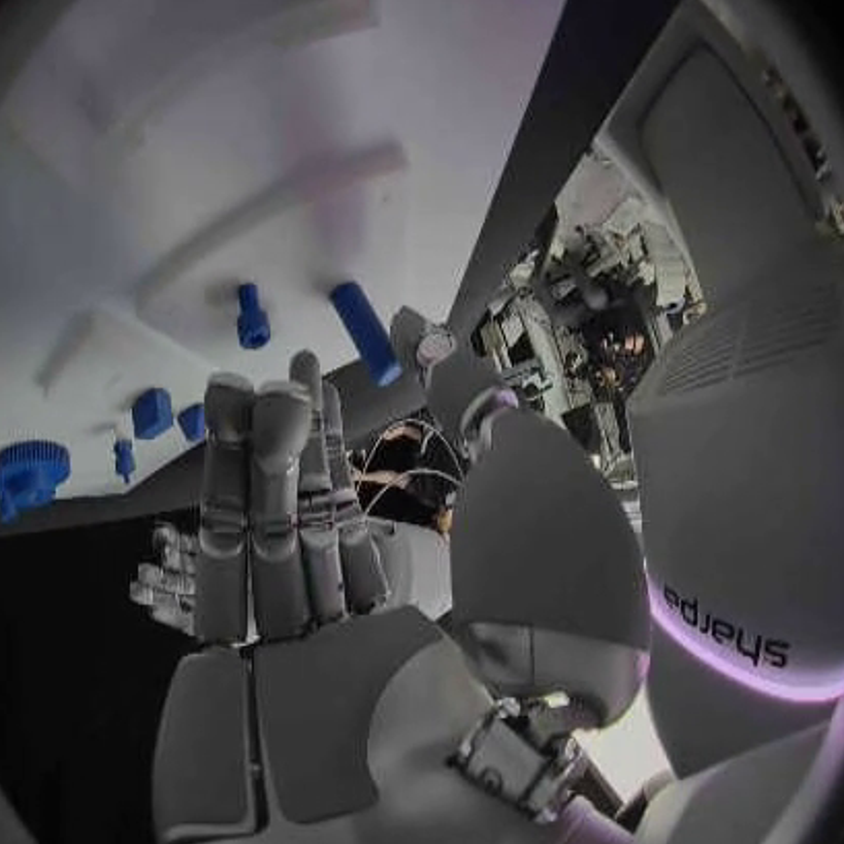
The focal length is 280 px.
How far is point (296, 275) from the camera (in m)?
0.107
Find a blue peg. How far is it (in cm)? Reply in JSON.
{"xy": [252, 316], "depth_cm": 9.3}
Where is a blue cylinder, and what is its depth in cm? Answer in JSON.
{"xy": [366, 331], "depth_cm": 12.3}
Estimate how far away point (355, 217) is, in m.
0.093
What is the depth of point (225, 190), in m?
0.061
